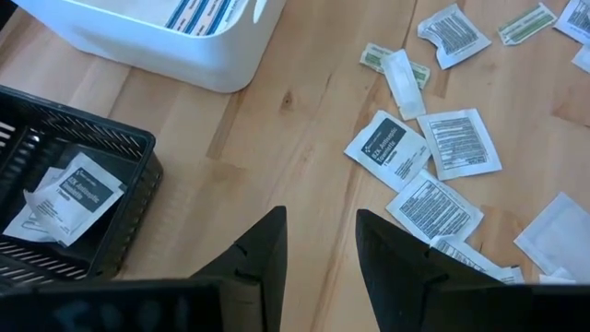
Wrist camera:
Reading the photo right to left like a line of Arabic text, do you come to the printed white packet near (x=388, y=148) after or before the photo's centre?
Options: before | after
before
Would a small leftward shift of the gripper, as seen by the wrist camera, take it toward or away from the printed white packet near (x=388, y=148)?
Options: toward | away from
away from
